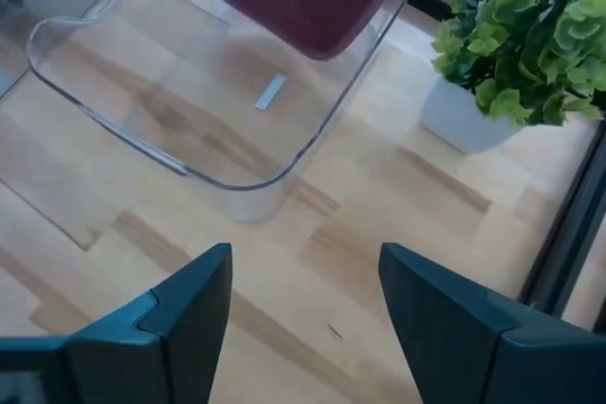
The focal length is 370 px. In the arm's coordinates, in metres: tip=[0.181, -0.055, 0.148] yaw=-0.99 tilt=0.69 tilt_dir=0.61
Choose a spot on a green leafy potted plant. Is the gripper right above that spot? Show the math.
Green leafy potted plant: at (534, 54)
Going straight down, the gripper lands at: (299, 302)
Offset right in the image: about 0.136 m
Offset up in the image: about 0.133 m
Image right, in the arm's axes = (cos(yaw), sin(yaw)) = (cos(-0.99), sin(-0.99)) = (0.549, -0.836)
Image up, in the arm's axes = (-sin(yaw), cos(yaw)) = (0.836, 0.549)
Move = offset right * image right + offset up * image up = 0.136 * (0.549, -0.836) + 0.133 * (0.836, 0.549) = (0.186, -0.041) m
Goal = tip + move = (0.181, -0.055) + (0.186, -0.041) = (0.367, -0.096) m
Distance to move = sqrt(0.186^2 + (-0.041)^2) = 0.190 m
Lined up (within 0.02 m)? 0.190 >= 0.02, so no
